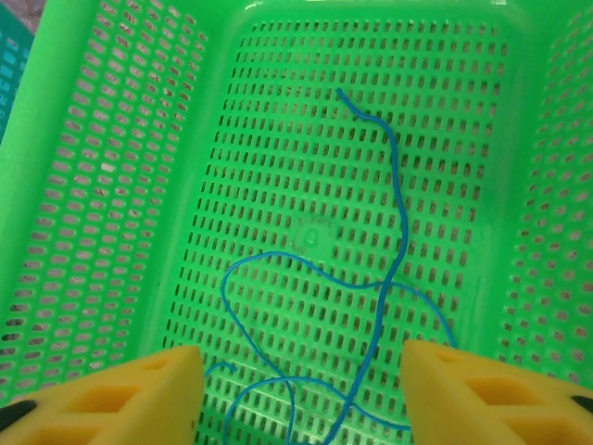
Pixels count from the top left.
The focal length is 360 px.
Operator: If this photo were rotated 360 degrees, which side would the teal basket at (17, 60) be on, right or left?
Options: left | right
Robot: left
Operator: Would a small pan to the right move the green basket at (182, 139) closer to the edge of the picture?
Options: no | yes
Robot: yes
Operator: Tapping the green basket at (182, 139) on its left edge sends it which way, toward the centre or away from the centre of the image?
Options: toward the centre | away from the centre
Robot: toward the centre
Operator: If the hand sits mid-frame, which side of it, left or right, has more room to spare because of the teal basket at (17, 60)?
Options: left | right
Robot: right
